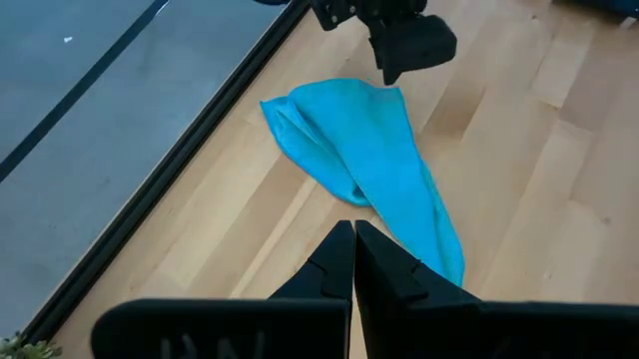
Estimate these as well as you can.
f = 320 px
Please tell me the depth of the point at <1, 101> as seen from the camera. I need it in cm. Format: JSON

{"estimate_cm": 152.5}

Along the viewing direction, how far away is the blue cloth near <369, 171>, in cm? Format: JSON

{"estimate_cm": 38.9}

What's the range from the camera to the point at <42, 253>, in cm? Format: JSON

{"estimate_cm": 125.8}

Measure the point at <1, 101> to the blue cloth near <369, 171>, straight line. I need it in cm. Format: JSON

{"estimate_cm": 198.4}

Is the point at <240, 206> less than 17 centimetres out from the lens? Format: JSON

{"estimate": false}

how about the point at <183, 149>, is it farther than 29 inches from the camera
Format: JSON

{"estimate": false}

